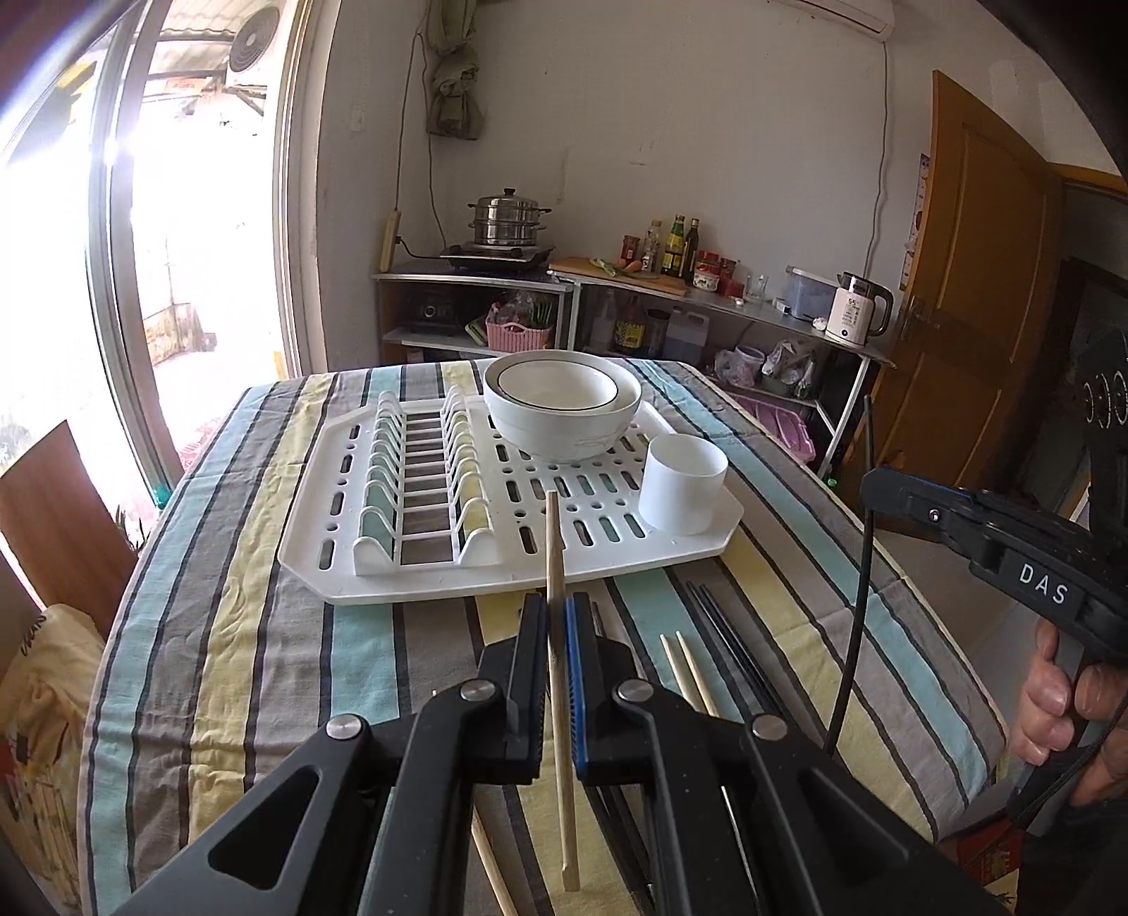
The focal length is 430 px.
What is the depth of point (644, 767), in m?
0.07
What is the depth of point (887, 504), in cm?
14.6
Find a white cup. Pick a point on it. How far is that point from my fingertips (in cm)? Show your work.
Where the fingertips would meet: pixel (558, 606), depth ≈ 13.1 cm
White cup: pixel (683, 478), depth ≈ 32.3 cm
Ahead = object depth - fingertip depth = 32.3 - 13.1 = 19.2 cm
Right of the fingertips ≈ 9.6 cm
Down from the fingertips ≈ -4.6 cm
Straight-line distance = sqrt(ahead^2 + right^2 + down^2) = sqrt(19.2^2 + 9.6^2 + (-4.6)^2) = 22.0 cm
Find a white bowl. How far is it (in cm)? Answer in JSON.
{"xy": [581, 428], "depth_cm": 37.0}
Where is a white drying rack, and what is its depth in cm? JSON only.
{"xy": [413, 504], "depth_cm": 36.2}
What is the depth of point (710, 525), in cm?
36.3
